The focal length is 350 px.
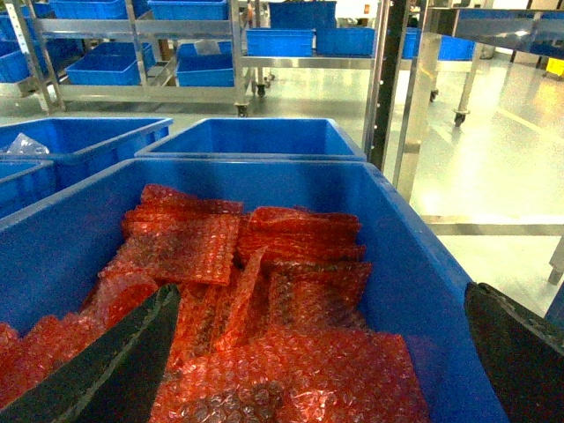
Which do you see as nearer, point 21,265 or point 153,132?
point 21,265

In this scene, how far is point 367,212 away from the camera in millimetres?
437

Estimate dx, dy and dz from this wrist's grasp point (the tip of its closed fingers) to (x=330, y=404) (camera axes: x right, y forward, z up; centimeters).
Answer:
(1.6, 11.1, -9.0)

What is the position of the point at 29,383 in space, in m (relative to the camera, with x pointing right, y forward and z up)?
(-0.170, 0.230, -0.108)

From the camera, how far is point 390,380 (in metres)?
0.234

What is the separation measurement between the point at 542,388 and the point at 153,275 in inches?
12.97

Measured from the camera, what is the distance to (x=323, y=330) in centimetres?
27.0

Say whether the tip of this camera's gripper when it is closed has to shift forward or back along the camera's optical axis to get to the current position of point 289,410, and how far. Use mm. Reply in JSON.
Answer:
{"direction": "forward", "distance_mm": 107}

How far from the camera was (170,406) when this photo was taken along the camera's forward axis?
0.214 metres

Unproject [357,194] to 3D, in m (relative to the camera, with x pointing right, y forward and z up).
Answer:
(0.095, 0.492, 0.034)

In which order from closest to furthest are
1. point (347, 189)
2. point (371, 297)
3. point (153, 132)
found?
point (371, 297), point (347, 189), point (153, 132)

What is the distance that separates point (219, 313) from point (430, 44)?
641 millimetres

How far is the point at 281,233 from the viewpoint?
425mm

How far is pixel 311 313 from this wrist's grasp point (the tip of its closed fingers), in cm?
25.3

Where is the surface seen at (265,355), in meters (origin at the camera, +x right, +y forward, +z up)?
(-0.016, 0.244, -0.095)

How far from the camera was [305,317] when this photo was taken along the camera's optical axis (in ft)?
1.097

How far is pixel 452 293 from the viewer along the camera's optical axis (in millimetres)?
205

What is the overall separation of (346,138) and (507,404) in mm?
623

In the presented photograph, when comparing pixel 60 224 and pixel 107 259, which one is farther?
pixel 107 259

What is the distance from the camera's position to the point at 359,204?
0.482m

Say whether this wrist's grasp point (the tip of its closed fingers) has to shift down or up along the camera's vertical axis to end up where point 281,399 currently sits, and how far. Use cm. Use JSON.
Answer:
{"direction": "down", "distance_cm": 8.8}

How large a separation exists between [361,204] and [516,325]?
395 millimetres

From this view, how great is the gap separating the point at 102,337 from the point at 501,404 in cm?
9.4

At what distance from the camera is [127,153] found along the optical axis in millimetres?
689

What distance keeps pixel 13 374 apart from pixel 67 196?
16.9 cm

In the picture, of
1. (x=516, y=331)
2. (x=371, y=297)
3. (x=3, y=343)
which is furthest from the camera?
(x=371, y=297)
